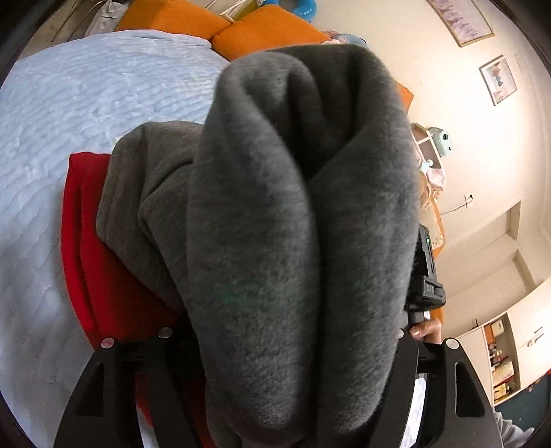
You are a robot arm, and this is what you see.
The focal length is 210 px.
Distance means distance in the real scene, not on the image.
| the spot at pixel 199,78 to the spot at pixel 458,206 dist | 196.9cm |
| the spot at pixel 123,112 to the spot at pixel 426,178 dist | 139.9cm |
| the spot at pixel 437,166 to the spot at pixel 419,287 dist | 134.5cm |
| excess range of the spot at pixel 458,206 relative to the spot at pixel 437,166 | 28.0cm |
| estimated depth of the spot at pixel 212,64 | 47.5cm |
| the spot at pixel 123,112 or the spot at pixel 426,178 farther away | the spot at pixel 426,178 |
